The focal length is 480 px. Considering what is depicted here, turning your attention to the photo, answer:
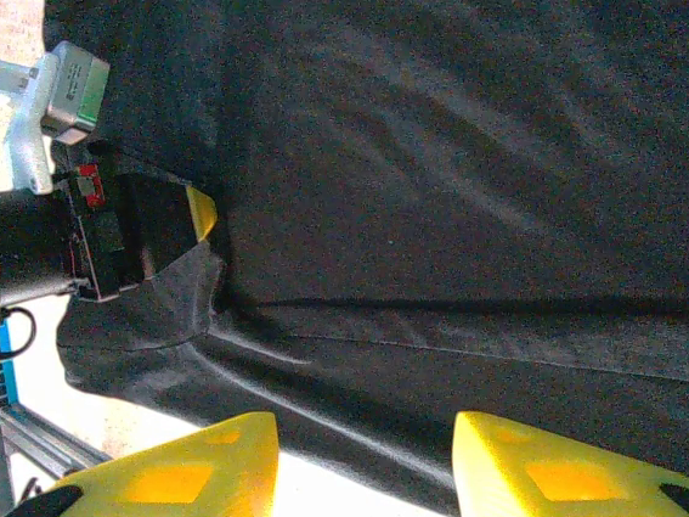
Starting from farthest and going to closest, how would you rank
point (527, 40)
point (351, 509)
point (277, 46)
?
point (351, 509) → point (277, 46) → point (527, 40)

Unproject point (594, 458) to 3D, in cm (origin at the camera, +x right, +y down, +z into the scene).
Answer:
(3.7, 2.9, 6.8)

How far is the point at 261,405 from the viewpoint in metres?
0.324

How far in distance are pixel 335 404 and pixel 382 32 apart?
205 mm

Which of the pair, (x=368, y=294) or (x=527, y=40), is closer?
(x=527, y=40)

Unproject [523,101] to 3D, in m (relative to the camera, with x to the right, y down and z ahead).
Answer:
(0.076, -0.067, 0.200)

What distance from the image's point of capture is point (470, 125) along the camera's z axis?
21.5 centimetres

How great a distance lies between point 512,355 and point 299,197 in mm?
146

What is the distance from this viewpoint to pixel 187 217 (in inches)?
11.19

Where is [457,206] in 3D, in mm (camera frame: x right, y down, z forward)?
(54, -25, 224)

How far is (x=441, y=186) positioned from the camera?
0.227m

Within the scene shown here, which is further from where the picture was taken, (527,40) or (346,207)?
(346,207)

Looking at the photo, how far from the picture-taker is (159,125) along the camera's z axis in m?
0.349

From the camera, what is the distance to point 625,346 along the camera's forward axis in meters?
0.185

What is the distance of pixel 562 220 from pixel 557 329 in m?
0.046

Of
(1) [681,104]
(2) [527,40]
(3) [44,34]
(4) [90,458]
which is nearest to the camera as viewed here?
(1) [681,104]

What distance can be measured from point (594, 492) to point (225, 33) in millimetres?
309

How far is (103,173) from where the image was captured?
9.33 inches

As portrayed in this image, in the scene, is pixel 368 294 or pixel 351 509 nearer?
pixel 368 294

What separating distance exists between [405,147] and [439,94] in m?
0.030

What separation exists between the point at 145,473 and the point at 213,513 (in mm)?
18

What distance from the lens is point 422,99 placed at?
0.744 ft

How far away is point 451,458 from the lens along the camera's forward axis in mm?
237
